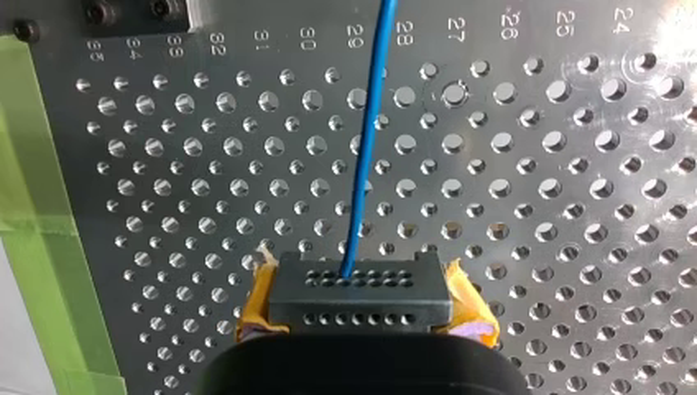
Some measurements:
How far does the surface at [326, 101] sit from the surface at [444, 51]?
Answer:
0.053 m
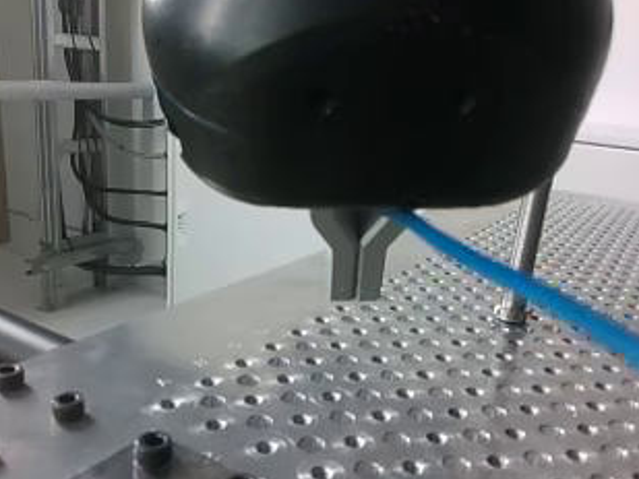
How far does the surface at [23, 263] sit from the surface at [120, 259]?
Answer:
0.491 m
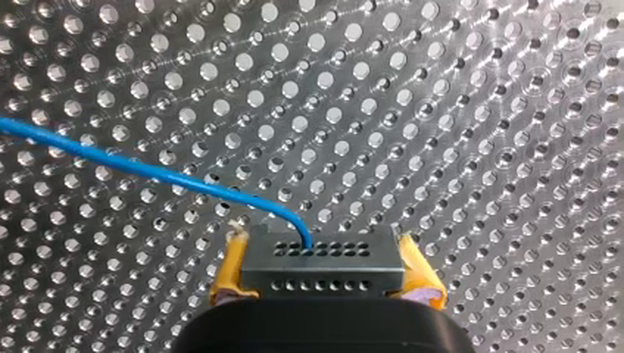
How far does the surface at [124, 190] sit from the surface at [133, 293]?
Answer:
0.075 m
